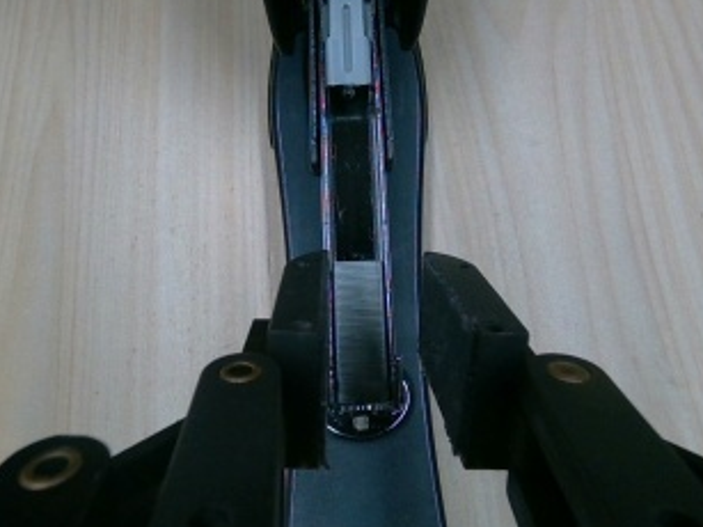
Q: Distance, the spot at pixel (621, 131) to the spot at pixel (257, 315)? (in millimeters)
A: 141
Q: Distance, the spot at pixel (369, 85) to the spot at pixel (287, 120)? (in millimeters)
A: 36
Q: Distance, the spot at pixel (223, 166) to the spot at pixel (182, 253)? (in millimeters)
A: 34
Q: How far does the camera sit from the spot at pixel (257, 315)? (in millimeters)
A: 162
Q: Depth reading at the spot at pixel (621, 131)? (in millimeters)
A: 177
